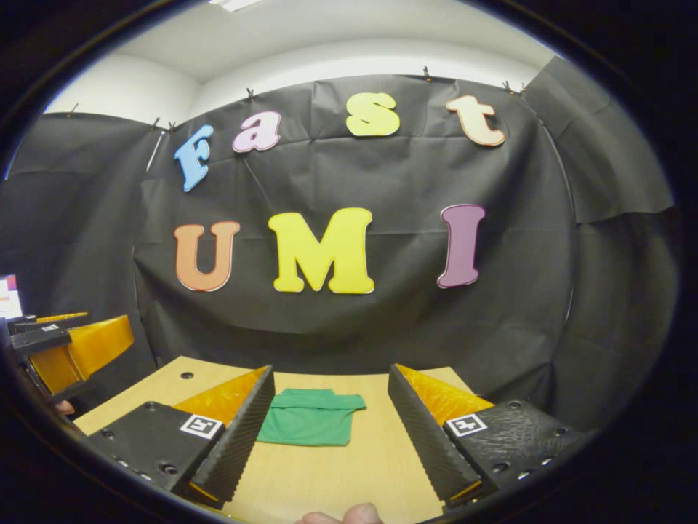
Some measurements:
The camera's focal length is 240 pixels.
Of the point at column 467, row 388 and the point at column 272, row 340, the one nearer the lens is the point at column 467, row 388.
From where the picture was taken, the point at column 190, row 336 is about 800 mm away.
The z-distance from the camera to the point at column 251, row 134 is 777 mm.
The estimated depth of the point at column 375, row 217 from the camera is 735 mm.
